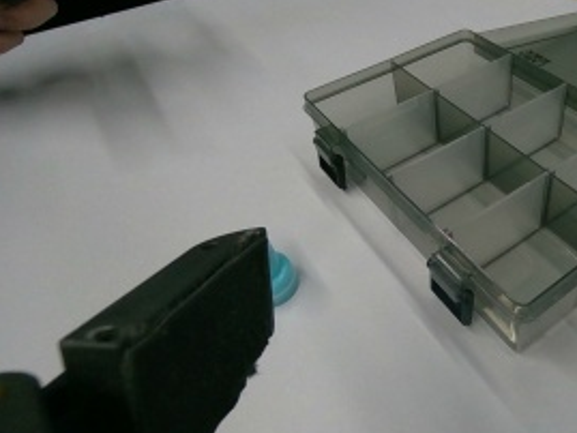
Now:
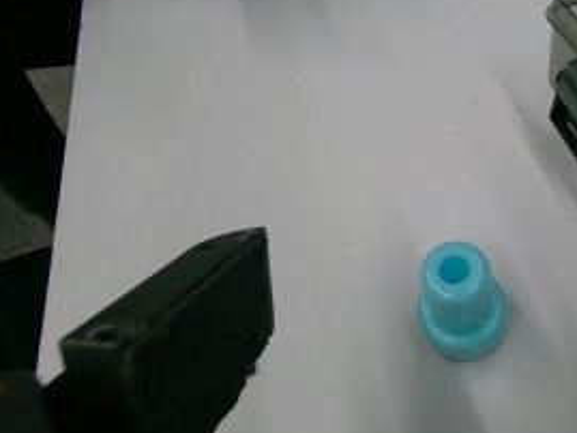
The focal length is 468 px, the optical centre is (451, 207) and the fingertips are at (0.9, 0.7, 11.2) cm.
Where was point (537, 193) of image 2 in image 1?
[316, 210]
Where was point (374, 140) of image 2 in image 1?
[209, 201]
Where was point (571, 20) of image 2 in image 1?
[316, 111]
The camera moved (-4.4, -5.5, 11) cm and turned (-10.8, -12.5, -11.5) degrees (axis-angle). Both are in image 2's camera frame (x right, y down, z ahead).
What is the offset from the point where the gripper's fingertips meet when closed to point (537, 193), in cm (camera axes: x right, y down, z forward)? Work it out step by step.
Same point in image 1: (316, 210)
Lens distortion: small
With the camera's turn undone = (316, 210) rotated by (10.8, 12.5, 11.5) degrees = (430, 106)
Parallax in x = 430 - 537 = -107 px
Pixels from centre = 430 - 451 = -21 px
Depth = (focal length · move right - pixels from centre · move ahead) / parallax = (468 · (-4.4) - (-21) · 11) / (-107) = (-2059.2 - (-231)) / (-107) = -1828.2 / (-107) = 17.1 cm
Right of the camera = (x - centre x) · depth / focal length = (537 - 451) · 17.1 / 468 = 3.1 cm
Down from the camera = (y - centre y) · depth / focal length = (193 - 207) · 17.1 / 468 = -0.5 cm
From the fingertips = (right, down, depth) - fingertips = (3.1, -0.5, 17.1) - (0.9, 0.7, 11.2) = (2.2, -1.2, 5.9) cm
Would the fingertips close on that exact spot? no
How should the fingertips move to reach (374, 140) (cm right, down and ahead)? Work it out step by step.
Same point in image 1: (209, 201)
Lens distortion: small
With the camera's turn undone = (209, 201) rotated by (10.8, 12.5, 11.5) degrees = (336, 80)
Parallax in y = 80 - 140 = -60 px
Pixels from centre = 80 - 207 = -127 px
Depth = (focal length · move down - pixels from centre · move ahead) / parallax = (468 · (-5.5) - (-127) · 11) / (-60) = (-2574 - (-1397)) / (-60) = -1177 / (-60) = 19.6 cm
Right of the camera = (x - centre x) · depth / focal length = (374 - 451) · 19.6 / 468 = -3.2 cm
Down from the camera = (y - centre y) · depth / focal length = (140 - 207) · 19.6 / 468 = -2.8 cm
From the fingertips = (right, down, depth) - fingertips = (-3.2, -2.8, 19.6) - (0.9, 0.7, 11.2) = (-4.1, -3.5, 8.4) cm
Would the fingertips close on that exact spot? no
